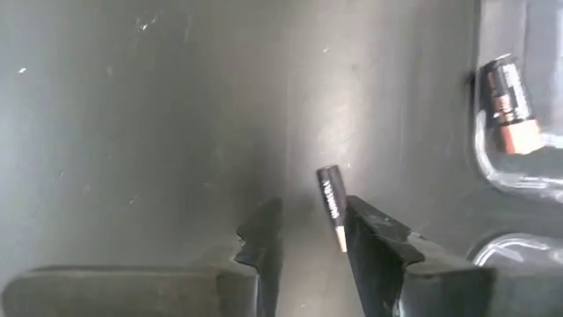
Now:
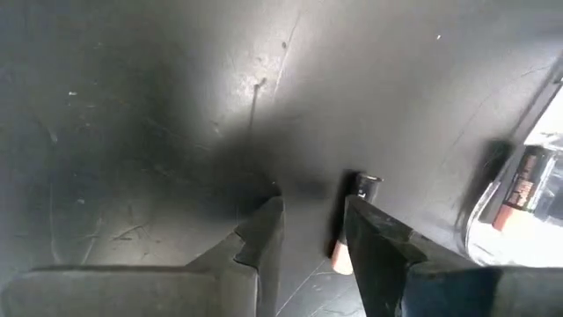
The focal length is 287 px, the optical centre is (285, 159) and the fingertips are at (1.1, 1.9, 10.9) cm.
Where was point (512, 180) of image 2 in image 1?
[488, 104]
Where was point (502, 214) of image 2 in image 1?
[505, 136]
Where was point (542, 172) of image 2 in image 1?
[505, 81]
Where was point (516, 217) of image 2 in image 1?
[518, 132]
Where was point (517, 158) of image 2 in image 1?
[478, 83]
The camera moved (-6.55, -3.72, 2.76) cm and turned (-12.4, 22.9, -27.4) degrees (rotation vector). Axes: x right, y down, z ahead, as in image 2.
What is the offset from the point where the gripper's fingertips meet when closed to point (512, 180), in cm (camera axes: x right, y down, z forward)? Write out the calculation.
Same point in image 1: (488, 104)
Lens distortion: small
With the camera's turn undone = (488, 104) rotated by (12.4, -22.9, 27.4) degrees = (369, 116)
Shift in x = 369 - 512 = -143 px
Pixels from centre = 369 - 285 = 84 px
Depth = (focal length * move right - pixels from centre * move ahead) / shift = (287 * (-6.55) - 84 * 2.76) / (-143) = (-1879.85 - 231.84) / (-143) = -2111.69 / (-143) = 14.8 cm
Right of the camera ≈ 11.9 cm
Down from the camera ≈ 1.1 cm
From the fingertips = (right, down, depth) - fingertips = (11.9, 1.1, 14.8) - (1.1, 1.9, 10.9) = (10.8, -0.8, 3.9) cm
Between the fingers? no
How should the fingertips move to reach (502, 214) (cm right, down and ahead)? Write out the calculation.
Same point in image 1: (505, 136)
Lens distortion: small
With the camera's turn undone = (505, 136) rotated by (12.4, -22.9, 27.4) degrees = (365, 146)
Shift in x = 365 - 502 = -137 px
Pixels from centre = 365 - 285 = 80 px
Depth = (focal length * move right - pixels from centre * move ahead) / shift = (287 * (-6.55) - 80 * 2.76) / (-137) = (-1879.85 - 220.8) / (-137) = -2100.65 / (-137) = 15.3 cm
Right of the camera = (x - centre x) * depth / focal length = (502 - 285) * 15.3 / 287 = 11.6 cm
Down from the camera = (y - centre y) * depth / focal length = (214 - 159) * 15.3 / 287 = 2.9 cm
From the fingertips = (right, down, depth) - fingertips = (11.6, 2.9, 15.3) - (1.1, 1.9, 10.9) = (10.5, 1.0, 4.4) cm
Between the fingers? no
